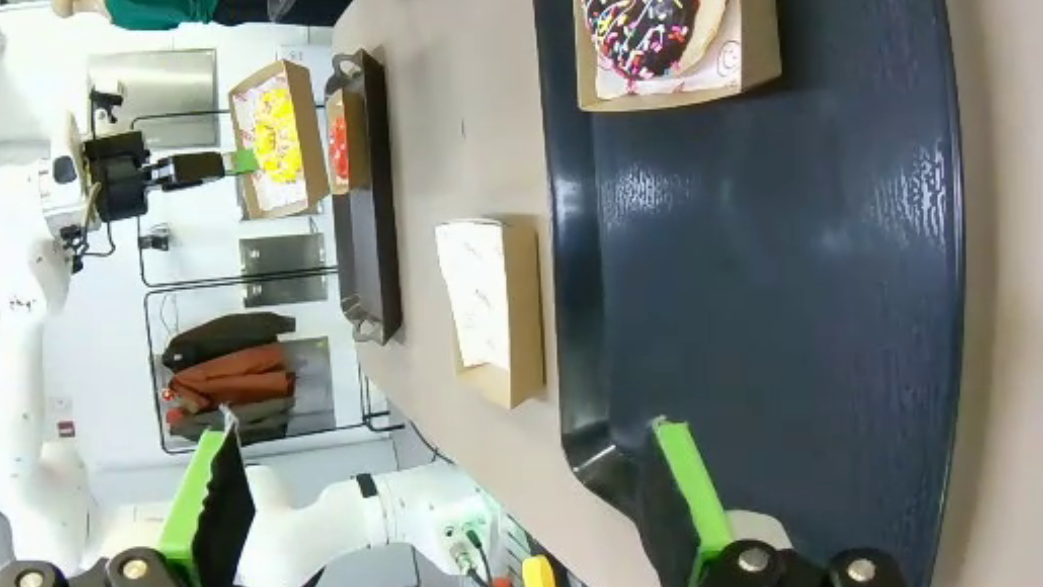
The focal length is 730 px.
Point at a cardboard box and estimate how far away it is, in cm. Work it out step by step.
Location: (487, 328)
Opposite edges: (484, 218), (499, 406)
Span in pixels = sqrt((499 - 484)^2 + (406 - 218)^2) = 189 px
Actual span: about 15.5 cm
Distance from the camera = focal length * actual span / span in pixels = 730 * 15.5 / 189 = 59.9 cm
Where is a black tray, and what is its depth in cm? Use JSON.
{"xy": [760, 258], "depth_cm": 31.6}
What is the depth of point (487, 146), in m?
0.626
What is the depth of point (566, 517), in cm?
53.5
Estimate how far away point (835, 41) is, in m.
0.257
